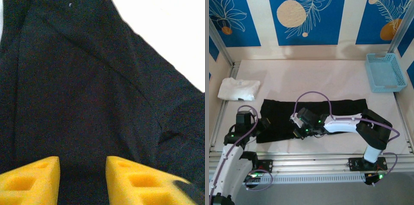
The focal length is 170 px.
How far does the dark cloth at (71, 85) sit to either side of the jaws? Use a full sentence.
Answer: The lateral offset of the dark cloth at (71, 85) from the gripper fingertips is 1.2 cm to the left.
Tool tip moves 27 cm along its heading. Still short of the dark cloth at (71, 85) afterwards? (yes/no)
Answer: No
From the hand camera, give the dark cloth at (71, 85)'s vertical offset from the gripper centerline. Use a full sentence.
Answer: The up/down move of the end effector in its own frame that lines it up with the dark cloth at (71, 85) is 0.7 cm up.
